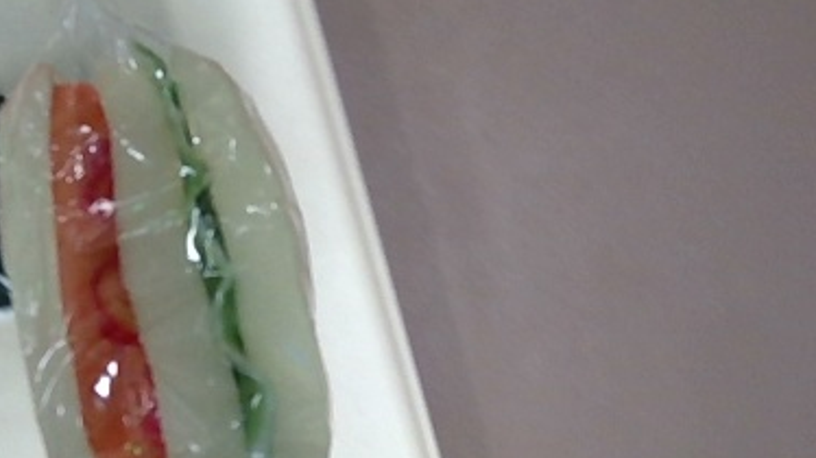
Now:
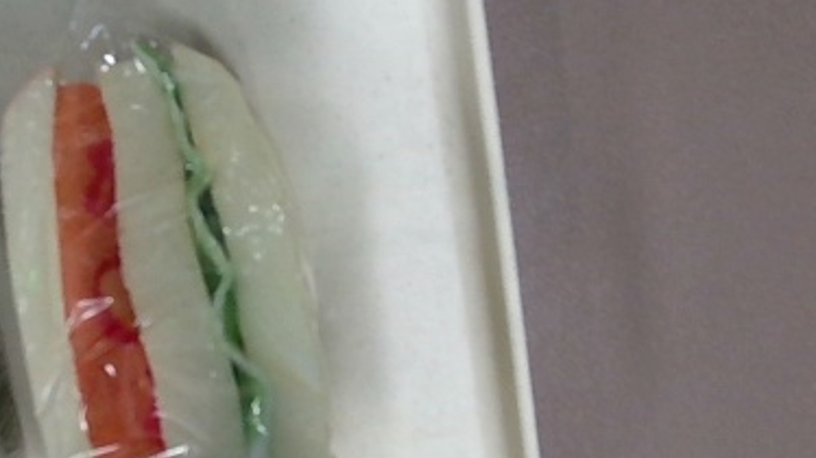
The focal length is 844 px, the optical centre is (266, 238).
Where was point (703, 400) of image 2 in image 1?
[499, 212]
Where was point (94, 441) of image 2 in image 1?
moved
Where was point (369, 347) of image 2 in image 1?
hidden
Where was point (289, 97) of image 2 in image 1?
[200, 39]
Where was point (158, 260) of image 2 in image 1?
moved
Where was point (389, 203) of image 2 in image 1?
[271, 100]
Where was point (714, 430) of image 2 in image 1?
[511, 233]
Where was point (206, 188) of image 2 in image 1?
moved
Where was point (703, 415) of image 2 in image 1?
[501, 223]
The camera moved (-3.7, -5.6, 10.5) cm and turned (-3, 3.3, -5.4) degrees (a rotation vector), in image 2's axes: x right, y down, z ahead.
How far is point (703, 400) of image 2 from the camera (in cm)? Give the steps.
In image 1: (499, 212)
Lens distortion: small
Corrected for the turn = (499, 212) rotated by (3, -3.3, 5.4) degrees = (451, 188)
Disparity in x = 451 − 703 = -252 px
Pixels from centre = 451 − 266 = 185 px
Depth = (focal length × move right − pixels from centre × move ahead) / disparity = (844 × (-3.7) − 185 × 10.5) / (-252) = (-3122.8 − 1942.5) / (-252) = -5065.3 / (-252) = 20.1 cm
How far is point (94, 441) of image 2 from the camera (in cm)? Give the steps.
In image 1: it moved, so can't triangulate
Depth by eye ≈ 11.9 cm
